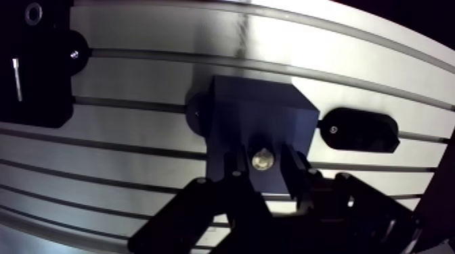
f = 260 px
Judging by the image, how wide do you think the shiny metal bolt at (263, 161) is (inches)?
approx. 0.6 in
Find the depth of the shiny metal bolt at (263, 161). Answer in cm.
approx. 17.9 cm
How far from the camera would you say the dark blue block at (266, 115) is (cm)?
approx. 17.2 cm
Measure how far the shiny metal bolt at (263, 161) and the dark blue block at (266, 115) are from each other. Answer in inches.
approx. 1.3 in
